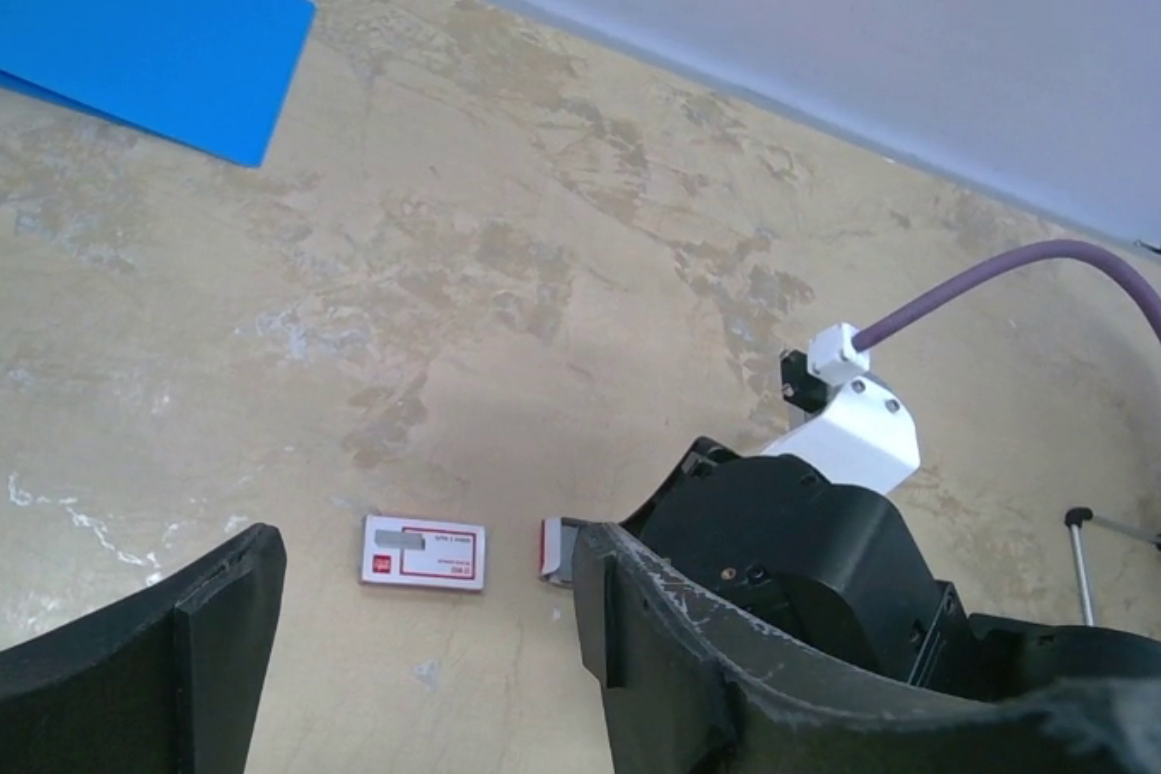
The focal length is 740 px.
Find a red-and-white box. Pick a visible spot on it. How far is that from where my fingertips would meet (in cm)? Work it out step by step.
Where the fingertips would meet: at (438, 541), depth ≈ 14.8 cm
Red-and-white box: at (422, 554), depth ≈ 40.8 cm
Ahead = object depth - fingertip depth = 40.8 - 14.8 = 26.0 cm
Right of the fingertips ≈ -2.3 cm
Down from the fingertips ≈ 5.1 cm
Distance = √(ahead² + right² + down²) = √(26.0² + (-2.3)² + 5.1²) = 26.6 cm
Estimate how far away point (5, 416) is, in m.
0.385
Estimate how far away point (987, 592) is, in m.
0.535
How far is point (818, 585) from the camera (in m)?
0.183
